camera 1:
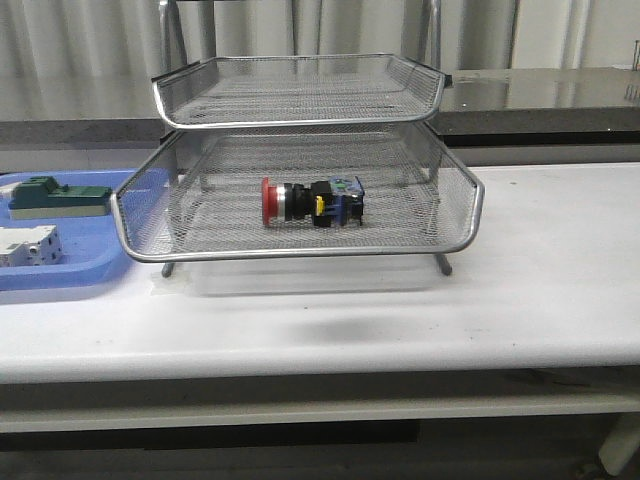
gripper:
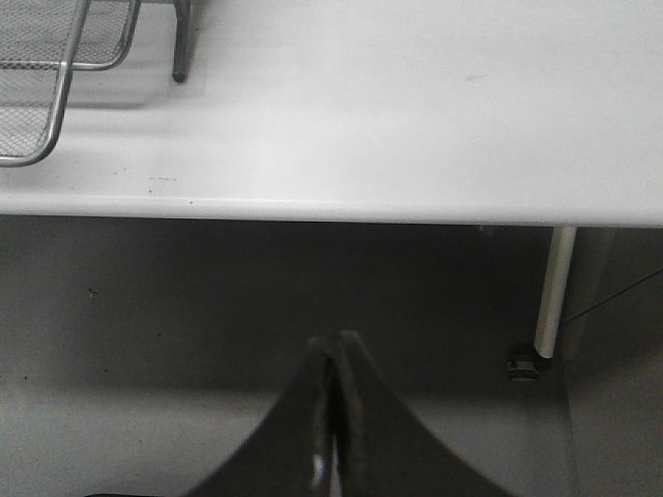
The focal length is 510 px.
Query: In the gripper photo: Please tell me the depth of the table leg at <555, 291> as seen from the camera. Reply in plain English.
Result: It's about 98.4cm away.
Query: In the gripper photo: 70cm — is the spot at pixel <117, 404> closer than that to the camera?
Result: No
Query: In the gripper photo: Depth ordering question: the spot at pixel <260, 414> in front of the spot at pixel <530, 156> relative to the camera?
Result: No
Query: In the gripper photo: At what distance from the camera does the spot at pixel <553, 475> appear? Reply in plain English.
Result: Roughly 100.1cm from the viewpoint.
